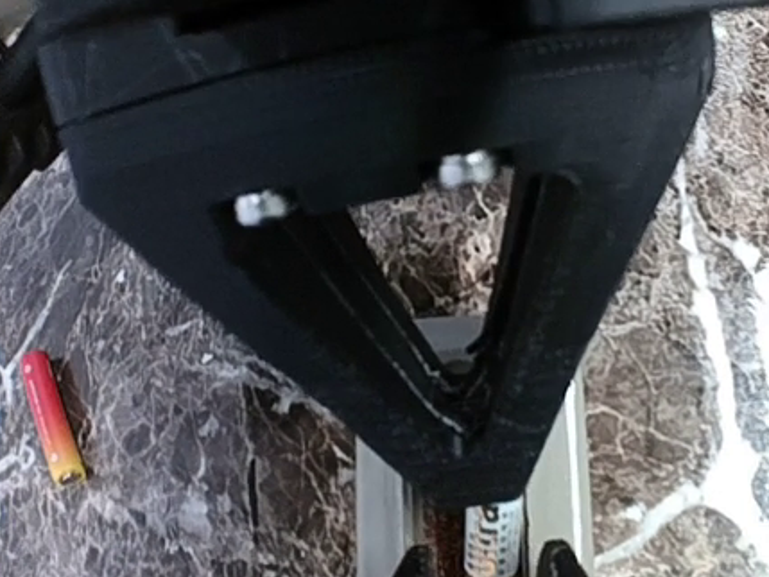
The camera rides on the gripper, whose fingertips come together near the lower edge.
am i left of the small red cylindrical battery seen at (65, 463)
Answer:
No.
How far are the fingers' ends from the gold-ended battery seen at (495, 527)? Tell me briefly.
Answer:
Around 0.009 metres, I'd say.
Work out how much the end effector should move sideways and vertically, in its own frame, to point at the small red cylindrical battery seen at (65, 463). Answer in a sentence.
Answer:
It's 0.117 metres left and 0.025 metres down.
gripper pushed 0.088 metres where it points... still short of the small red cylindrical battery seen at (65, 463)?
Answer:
No.
